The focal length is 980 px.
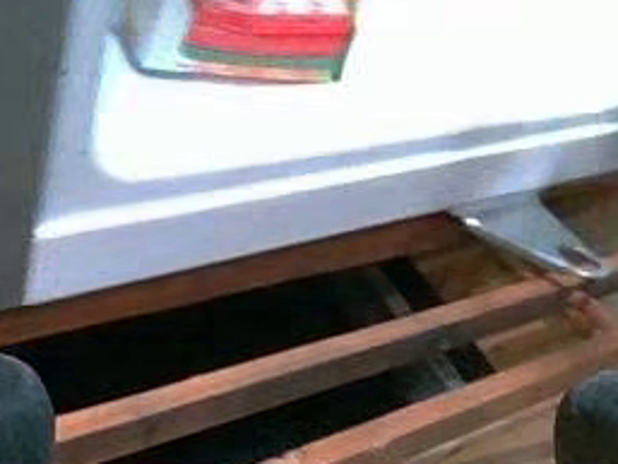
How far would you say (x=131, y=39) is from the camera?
0.263 m

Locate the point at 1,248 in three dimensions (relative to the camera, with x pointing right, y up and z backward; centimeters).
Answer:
(-6.6, -0.4, -20.1)

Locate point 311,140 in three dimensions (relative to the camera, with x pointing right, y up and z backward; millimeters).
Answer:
(0, 24, -262)

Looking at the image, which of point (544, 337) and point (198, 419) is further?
point (544, 337)

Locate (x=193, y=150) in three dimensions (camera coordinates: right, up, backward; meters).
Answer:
(-0.029, 0.020, -0.239)

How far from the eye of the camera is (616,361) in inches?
12.46

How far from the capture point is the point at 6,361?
97mm

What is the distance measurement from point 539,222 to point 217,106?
0.139m

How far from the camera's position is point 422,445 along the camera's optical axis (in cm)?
25.5

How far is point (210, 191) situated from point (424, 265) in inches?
4.95

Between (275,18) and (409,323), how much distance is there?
0.093 m

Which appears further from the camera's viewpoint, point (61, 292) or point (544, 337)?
point (544, 337)

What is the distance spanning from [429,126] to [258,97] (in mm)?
54

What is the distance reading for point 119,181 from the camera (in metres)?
0.219

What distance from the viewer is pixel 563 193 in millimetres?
402

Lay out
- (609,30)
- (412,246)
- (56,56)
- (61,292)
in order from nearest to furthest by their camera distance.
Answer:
(56,56)
(61,292)
(412,246)
(609,30)

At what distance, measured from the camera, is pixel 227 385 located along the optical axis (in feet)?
0.751

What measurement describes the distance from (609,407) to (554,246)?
0.818 ft

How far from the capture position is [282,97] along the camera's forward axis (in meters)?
0.276

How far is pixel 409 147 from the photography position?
0.288 m

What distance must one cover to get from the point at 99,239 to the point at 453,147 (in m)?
0.128

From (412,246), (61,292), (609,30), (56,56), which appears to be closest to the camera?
(56,56)

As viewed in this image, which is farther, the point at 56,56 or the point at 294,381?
the point at 294,381
